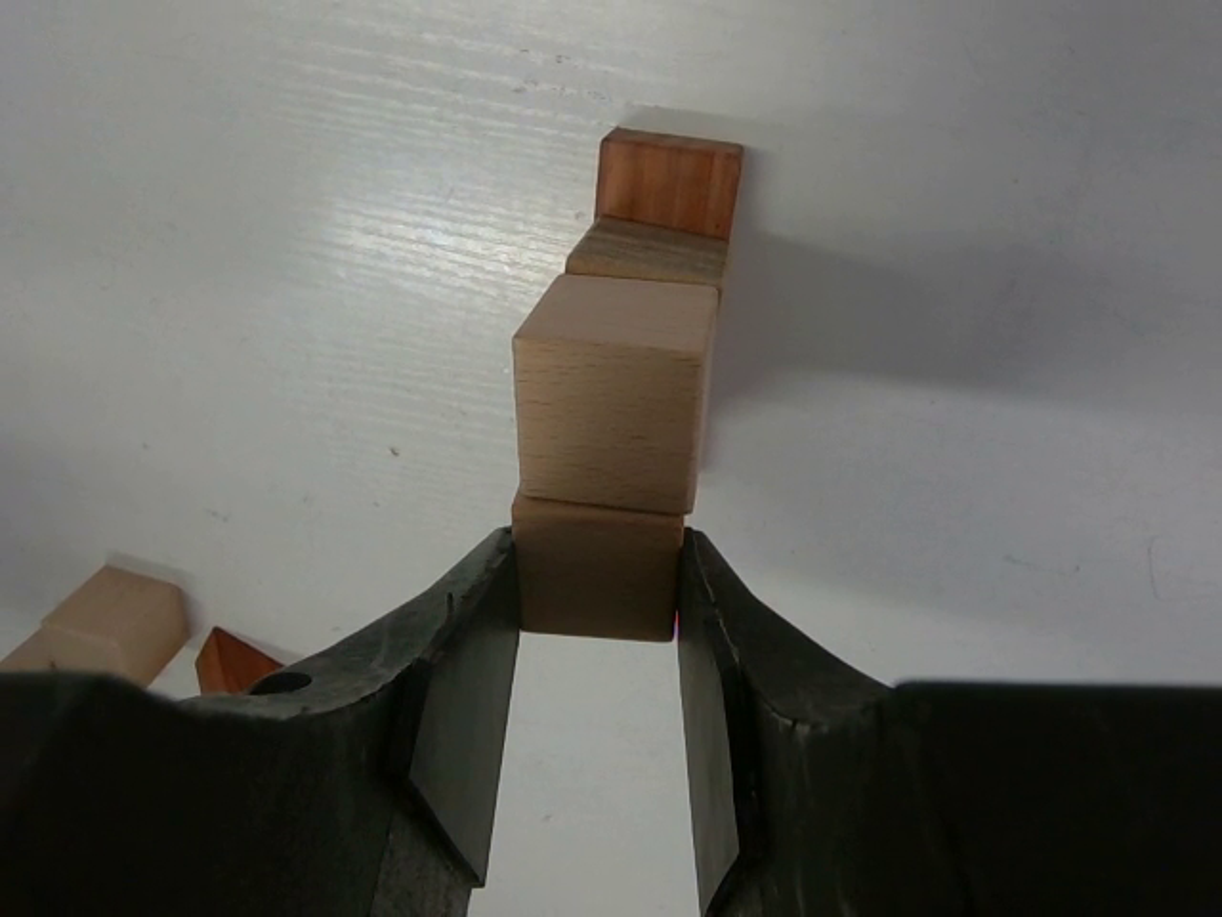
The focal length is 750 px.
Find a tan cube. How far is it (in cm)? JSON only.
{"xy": [121, 625], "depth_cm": 25.6}
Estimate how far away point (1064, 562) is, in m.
0.20
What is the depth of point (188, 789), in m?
0.04
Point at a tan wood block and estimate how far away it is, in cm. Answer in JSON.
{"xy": [613, 352], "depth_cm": 11.3}
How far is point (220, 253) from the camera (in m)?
0.20
